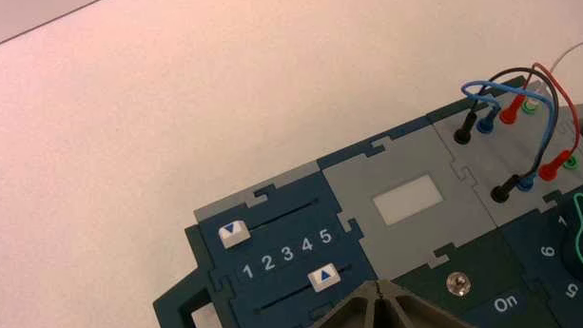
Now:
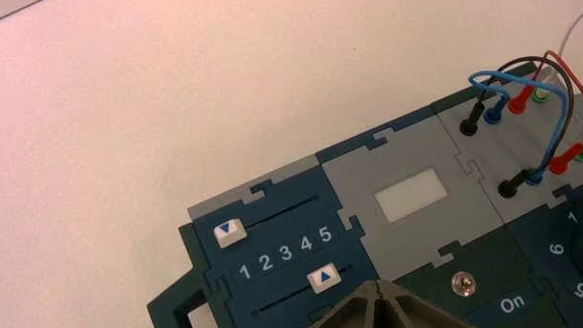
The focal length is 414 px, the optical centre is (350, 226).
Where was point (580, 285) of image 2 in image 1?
[571, 286]
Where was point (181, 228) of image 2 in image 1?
[186, 229]
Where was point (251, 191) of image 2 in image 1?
[255, 195]
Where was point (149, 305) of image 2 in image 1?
[154, 304]
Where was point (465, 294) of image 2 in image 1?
[460, 293]
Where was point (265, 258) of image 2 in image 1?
[268, 258]
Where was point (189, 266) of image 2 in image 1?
[194, 266]
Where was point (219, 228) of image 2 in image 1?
[224, 229]
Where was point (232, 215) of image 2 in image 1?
[237, 216]
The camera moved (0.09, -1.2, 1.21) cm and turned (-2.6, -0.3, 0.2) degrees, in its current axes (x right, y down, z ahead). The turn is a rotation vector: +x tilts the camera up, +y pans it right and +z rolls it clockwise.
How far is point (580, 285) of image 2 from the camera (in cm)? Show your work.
In image 1: (571, 286)
Lens distortion: small
Corrected for the turn = (571, 286) rotated by (2.6, 0.3, -0.2) degrees = (573, 266)
Disparity in y = 266 - 285 = -19 px
Pixels from centre = 266 - 226 = 40 px
Depth = (focal length · move down - pixels from centre · move ahead) / disparity = (414 · (-1.2) - 40 · 1.21) / (-19) = (-496.8 - 48.4) / (-19) = -545.2 / (-19) = 28.7 cm
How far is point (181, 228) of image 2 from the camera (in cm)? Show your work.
In image 1: (186, 229)
Lens distortion: small
Corrected for the turn = (186, 229) rotated by (2.6, 0.3, -0.2) degrees = (188, 211)
Disparity in y = 211 - 228 = -17 px
Pixels from centre = 211 - 226 = -15 px
Depth = (focal length · move down - pixels from centre · move ahead) / disparity = (414 · (-1.2) - (-15) · 1.21) / (-17) = (-496.8 - (-18.15)) / (-17) = -478.65 / (-17) = 28.2 cm
